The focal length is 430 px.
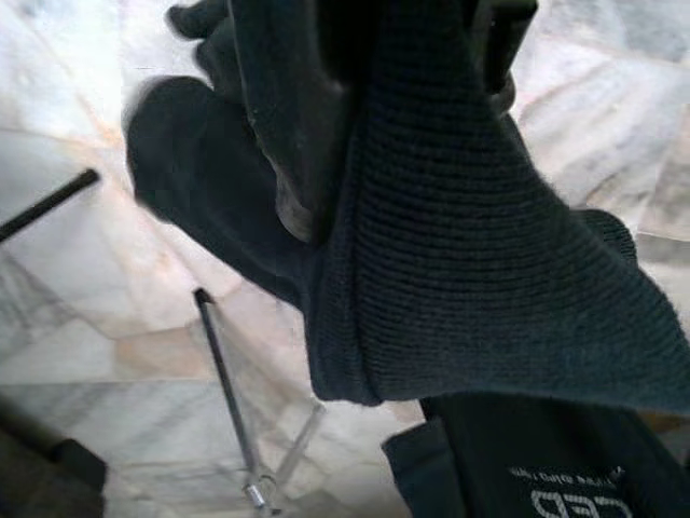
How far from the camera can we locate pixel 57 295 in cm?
81.7

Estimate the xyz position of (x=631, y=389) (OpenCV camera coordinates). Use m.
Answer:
(0.045, 0.019, 0.067)

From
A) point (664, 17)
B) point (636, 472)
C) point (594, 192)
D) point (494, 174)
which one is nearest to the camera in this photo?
point (494, 174)

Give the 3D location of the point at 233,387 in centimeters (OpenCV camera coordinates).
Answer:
(-20.0, 21.7, 76.8)

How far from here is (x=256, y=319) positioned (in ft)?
2.85

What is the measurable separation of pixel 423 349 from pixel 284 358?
2.917 feet

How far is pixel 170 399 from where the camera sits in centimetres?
95.6

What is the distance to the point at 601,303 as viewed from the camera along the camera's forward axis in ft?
0.20

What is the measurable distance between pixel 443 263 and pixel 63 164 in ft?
2.62

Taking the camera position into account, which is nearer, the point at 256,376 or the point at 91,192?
the point at 91,192

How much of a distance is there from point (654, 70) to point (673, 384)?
83.3 centimetres

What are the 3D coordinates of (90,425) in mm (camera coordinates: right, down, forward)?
(-579, 360, 965)

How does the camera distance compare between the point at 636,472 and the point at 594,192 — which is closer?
the point at 636,472

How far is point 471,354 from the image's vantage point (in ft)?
0.21

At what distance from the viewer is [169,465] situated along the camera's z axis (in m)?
1.06

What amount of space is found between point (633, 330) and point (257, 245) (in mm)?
89

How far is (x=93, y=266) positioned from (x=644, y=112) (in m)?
1.01

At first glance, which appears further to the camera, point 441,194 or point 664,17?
point 664,17

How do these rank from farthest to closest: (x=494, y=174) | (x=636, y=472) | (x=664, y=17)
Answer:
(x=664, y=17), (x=636, y=472), (x=494, y=174)

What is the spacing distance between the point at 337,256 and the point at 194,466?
3.888 ft

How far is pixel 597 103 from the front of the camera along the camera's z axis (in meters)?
0.70

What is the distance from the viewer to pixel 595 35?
2.136 ft

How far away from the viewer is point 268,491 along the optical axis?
26.17 inches
